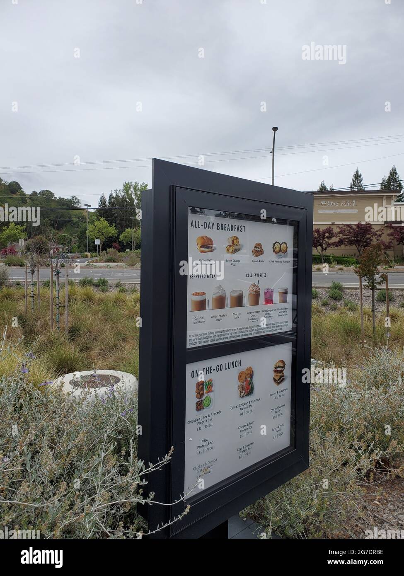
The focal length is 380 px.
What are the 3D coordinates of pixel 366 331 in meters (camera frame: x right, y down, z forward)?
(3.13, 0.83, 7.29)

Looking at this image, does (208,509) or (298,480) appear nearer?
(208,509)

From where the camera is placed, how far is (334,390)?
3.71 metres

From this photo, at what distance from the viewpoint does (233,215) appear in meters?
2.02

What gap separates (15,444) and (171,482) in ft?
2.40

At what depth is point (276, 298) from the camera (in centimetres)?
234

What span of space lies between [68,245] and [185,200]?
35.5 feet

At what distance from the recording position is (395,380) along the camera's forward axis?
3930mm

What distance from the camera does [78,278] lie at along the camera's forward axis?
62.9ft

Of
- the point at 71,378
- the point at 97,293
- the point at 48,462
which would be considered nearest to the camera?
the point at 48,462

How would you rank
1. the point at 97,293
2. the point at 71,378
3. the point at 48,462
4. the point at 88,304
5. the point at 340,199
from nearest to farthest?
the point at 48,462 → the point at 71,378 → the point at 88,304 → the point at 97,293 → the point at 340,199

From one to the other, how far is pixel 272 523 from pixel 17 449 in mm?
1557

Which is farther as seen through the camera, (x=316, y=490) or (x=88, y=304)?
(x=88, y=304)

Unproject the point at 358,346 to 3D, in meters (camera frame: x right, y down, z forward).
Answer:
(2.65, 0.99, 6.50)

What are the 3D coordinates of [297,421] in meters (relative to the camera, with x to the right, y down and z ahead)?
(0.61, 0.86, 2.47)

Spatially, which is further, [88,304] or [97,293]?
[97,293]

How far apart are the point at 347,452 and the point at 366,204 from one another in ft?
132

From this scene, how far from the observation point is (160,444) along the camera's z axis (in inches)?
65.9

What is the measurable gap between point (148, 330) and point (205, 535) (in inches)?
50.0

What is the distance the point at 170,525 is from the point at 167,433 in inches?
16.1

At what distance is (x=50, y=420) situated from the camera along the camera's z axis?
2.04 metres

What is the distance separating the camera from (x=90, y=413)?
2.29 metres

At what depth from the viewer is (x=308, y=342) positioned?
2547 millimetres
